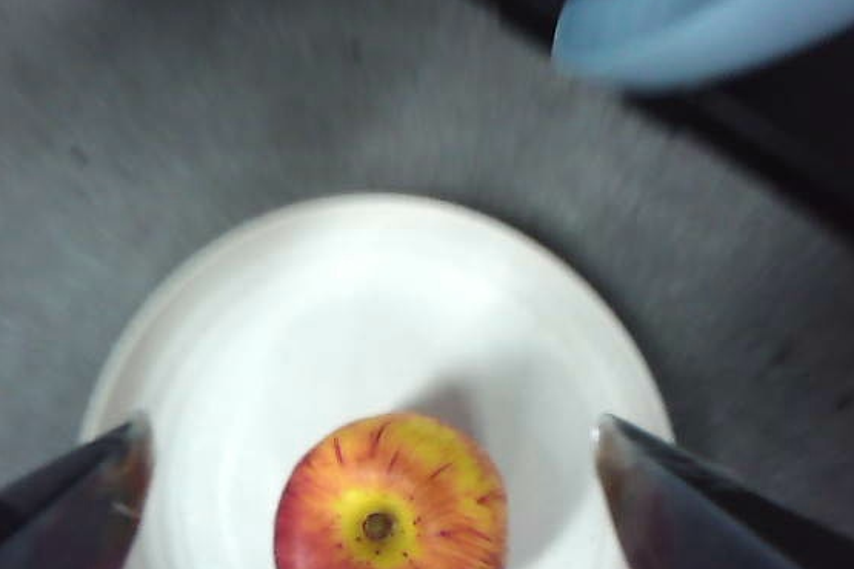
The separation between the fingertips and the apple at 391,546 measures 6.4 cm.
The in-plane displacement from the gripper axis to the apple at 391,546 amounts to 0.4 cm right and 5.5 cm down.
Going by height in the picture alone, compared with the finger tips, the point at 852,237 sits higher.
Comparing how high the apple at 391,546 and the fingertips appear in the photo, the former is lower.
